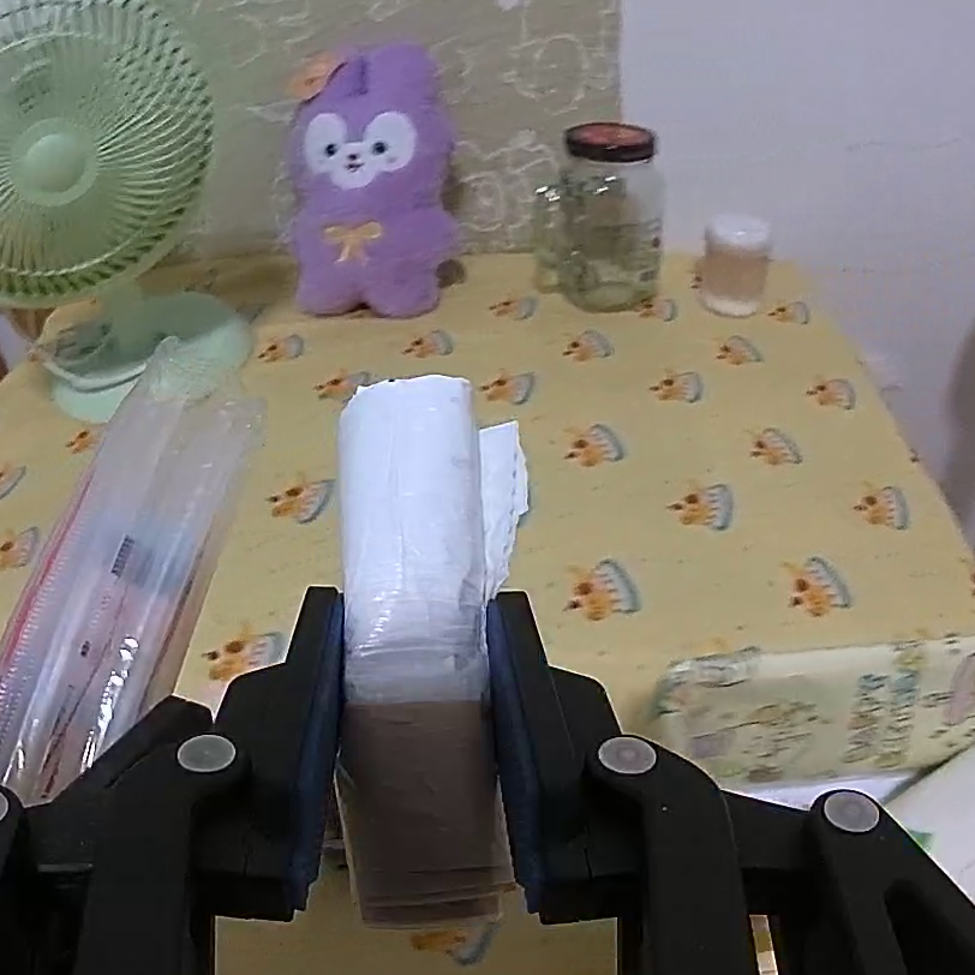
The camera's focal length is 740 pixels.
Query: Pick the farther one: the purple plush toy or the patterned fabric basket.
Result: The purple plush toy, by depth.
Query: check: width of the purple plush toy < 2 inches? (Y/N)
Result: N.
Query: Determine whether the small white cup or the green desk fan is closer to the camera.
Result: Going with the green desk fan.
